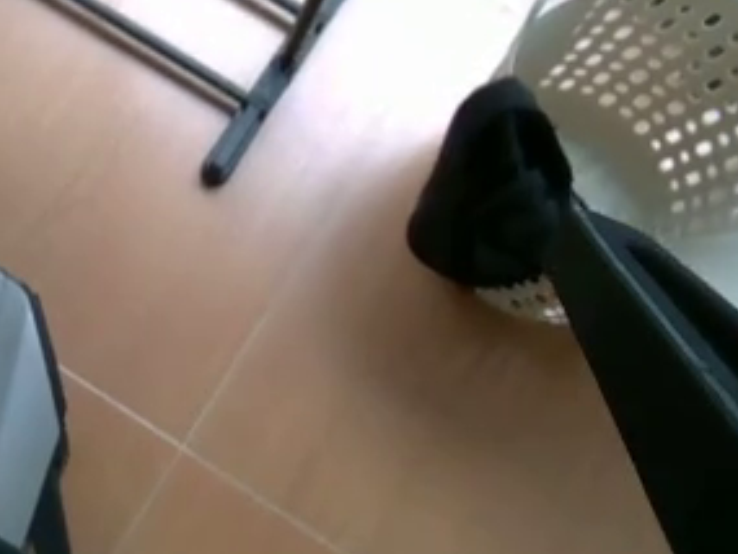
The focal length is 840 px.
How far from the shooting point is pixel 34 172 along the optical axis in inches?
42.20

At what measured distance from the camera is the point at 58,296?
41.04 inches

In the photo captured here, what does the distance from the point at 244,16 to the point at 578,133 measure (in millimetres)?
509

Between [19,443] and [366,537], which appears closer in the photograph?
[19,443]

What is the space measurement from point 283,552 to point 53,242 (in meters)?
0.52

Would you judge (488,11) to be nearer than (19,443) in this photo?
No

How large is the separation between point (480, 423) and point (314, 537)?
0.950 feet

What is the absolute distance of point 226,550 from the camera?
1075mm

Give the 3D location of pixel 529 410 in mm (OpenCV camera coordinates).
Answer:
(219, 191, 1285)

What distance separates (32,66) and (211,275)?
37.9cm

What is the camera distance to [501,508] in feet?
4.10

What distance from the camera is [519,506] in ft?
4.13

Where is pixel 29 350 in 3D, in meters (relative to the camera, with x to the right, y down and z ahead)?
(-0.334, 0.074, 0.784)

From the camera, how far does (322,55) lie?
4.056ft

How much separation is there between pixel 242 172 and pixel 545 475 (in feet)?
2.00

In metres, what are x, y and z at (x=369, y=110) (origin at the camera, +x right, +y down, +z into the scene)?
(-0.006, -0.243, 1.251)

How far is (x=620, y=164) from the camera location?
1309 millimetres

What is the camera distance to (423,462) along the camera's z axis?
121.8cm

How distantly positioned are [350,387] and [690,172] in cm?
54.7

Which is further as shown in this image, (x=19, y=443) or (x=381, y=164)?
(x=381, y=164)

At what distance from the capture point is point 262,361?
45.29 inches
